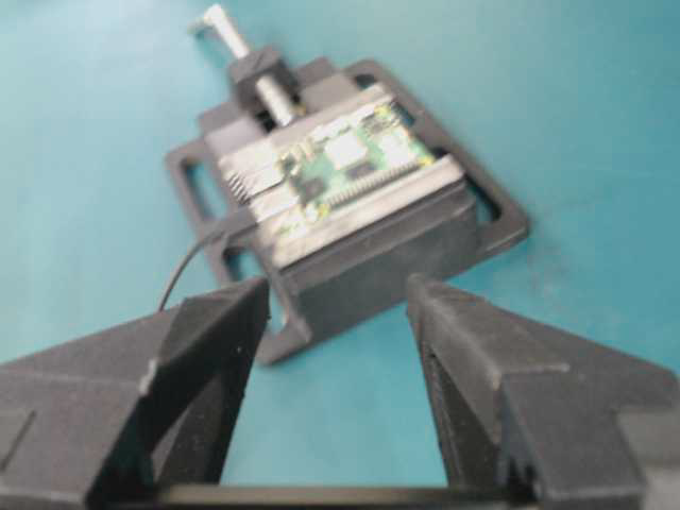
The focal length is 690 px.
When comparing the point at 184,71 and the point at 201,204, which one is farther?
the point at 184,71

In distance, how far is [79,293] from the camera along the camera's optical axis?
1.348 feet

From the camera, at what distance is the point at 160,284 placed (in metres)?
0.40

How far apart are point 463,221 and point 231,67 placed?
198 millimetres

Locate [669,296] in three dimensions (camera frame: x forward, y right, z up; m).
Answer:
(0.332, 0.161, -0.016)

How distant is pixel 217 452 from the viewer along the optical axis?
132mm

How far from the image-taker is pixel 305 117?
425 millimetres

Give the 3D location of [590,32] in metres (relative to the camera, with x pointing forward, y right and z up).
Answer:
(0.475, 0.176, 0.159)

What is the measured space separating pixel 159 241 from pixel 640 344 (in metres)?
0.28

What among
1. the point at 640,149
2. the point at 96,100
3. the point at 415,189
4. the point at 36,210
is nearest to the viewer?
the point at 415,189

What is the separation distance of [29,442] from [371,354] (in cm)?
28.2

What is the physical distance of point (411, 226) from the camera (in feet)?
1.08

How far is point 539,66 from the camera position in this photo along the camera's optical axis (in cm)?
46.3

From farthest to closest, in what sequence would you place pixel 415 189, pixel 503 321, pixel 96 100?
pixel 96 100
pixel 415 189
pixel 503 321

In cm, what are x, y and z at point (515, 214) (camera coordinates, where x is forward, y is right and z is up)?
(37.3, 9.7, 2.7)

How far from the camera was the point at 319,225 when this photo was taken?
333mm

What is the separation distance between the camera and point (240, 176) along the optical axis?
0.35 meters

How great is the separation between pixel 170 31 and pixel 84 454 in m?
0.57

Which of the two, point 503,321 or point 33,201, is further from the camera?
point 33,201

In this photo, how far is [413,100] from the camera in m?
0.46

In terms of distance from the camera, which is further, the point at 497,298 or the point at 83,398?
the point at 497,298

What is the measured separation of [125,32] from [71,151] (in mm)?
153

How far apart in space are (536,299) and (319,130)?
0.14 metres
